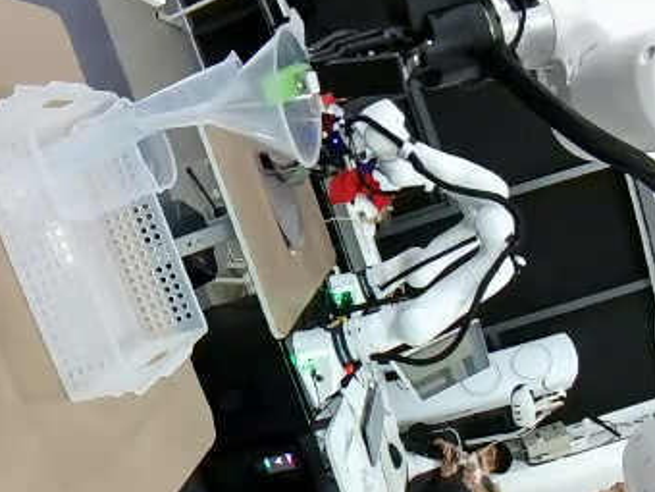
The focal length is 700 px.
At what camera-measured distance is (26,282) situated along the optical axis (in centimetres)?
57.7

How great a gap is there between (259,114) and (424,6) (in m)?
0.148

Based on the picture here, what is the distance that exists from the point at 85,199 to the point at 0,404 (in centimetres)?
30.4

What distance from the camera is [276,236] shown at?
1996mm

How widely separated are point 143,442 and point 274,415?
1244mm

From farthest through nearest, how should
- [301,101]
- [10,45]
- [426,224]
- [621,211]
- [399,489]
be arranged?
[426,224]
[621,211]
[399,489]
[10,45]
[301,101]

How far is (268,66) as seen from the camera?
50.5 cm

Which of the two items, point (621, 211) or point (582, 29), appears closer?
point (582, 29)

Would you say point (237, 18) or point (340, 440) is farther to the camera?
point (237, 18)

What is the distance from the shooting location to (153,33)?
4.109m

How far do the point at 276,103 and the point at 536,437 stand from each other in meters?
4.559

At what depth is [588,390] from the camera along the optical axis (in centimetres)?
463.8

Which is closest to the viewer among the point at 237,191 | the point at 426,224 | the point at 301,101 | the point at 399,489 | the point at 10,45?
the point at 301,101

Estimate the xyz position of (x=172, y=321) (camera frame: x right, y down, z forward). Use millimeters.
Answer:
(-174, 83, 765)

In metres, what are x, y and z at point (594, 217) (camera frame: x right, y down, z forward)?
(1.816, -0.232, 4.530)

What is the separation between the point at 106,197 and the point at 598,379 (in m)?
4.528

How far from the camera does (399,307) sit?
1.840 m

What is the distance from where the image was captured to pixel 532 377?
12.658 feet

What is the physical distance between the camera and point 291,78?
508mm

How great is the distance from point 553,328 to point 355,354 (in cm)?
319.0

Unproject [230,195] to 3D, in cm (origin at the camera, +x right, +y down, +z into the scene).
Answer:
(-23.9, -12.7, 171.9)

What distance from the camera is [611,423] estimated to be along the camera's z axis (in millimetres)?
4525
